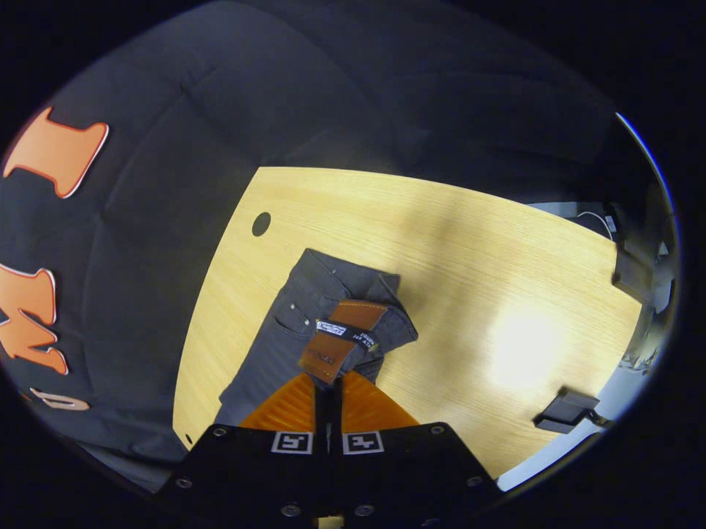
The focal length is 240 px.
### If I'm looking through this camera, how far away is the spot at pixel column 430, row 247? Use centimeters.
26.6 centimeters or so.

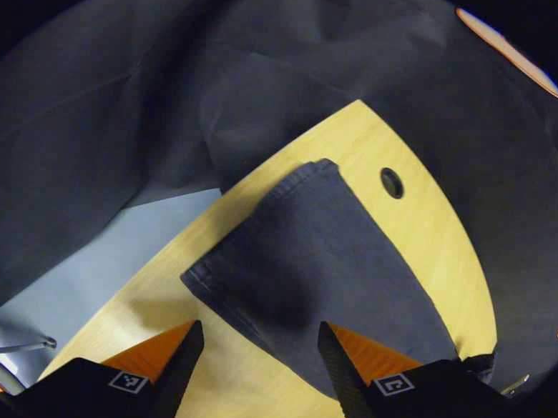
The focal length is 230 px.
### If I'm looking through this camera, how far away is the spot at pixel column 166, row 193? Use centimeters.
92.6 centimeters or so.

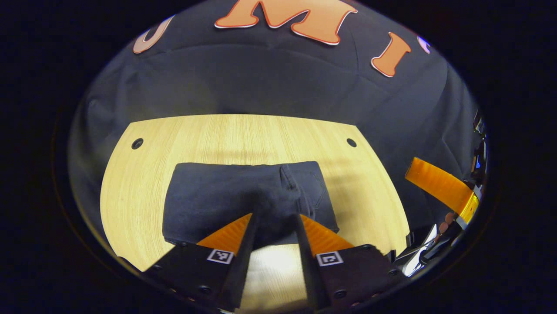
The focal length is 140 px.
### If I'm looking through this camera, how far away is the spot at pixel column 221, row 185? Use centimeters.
26.9 centimeters or so.

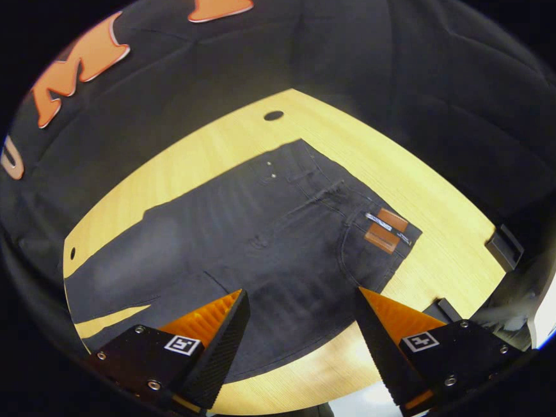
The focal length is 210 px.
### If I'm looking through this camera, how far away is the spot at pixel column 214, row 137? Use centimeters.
51.6 centimeters or so.

